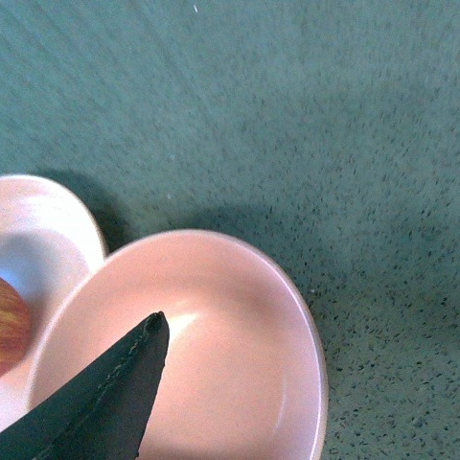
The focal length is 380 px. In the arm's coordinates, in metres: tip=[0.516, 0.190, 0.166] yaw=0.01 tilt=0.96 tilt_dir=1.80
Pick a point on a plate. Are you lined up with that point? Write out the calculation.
Plate: pixel (26, 235)
Going straight down, the gripper lands at: (354, 358)
Offset right in the image ≈ -0.227 m
Offset up in the image ≈ 0.085 m
Image right, in the arm's axes = (cos(yaw), sin(yaw)) = (cos(0.01), sin(0.01)) = (1.000, 0.010)
Image up, in the arm's axes = (-sin(yaw), cos(yaw)) = (-0.010, 1.000)
Move = offset right * image right + offset up * image up = -0.227 * (1.000, 0.010) + 0.085 * (-0.010, 1.000) = (-0.228, 0.083) m
Goal = tip + move = (0.516, 0.190) + (-0.228, 0.083) = (0.288, 0.273) m
Length of the move = sqrt((-0.228)^2 + 0.083^2) = 0.243 m
Lined up (within 0.02 m)? 0.243 >= 0.02, so no
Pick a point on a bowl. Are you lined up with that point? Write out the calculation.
Bowl: pixel (214, 355)
Going straight down, the gripper lands at: (354, 358)
Offset right in the image ≈ -0.075 m
Offset up in the image ≈ 0.002 m
Image right, in the arm's axes = (cos(yaw), sin(yaw)) = (cos(0.01), sin(0.01)) = (1.000, 0.010)
Image up, in the arm's axes = (-sin(yaw), cos(yaw)) = (-0.010, 1.000)
Move = offset right * image right + offset up * image up = -0.075 * (1.000, 0.010) + 0.002 * (-0.010, 1.000) = (-0.075, 0.001) m
Goal = tip + move = (0.516, 0.190) + (-0.075, 0.001) = (0.441, 0.191) m
Length of the move = sqrt((-0.075)^2 + 0.001^2) = 0.075 m
Lined up (within 0.02 m)? 0.075 >= 0.02, so no
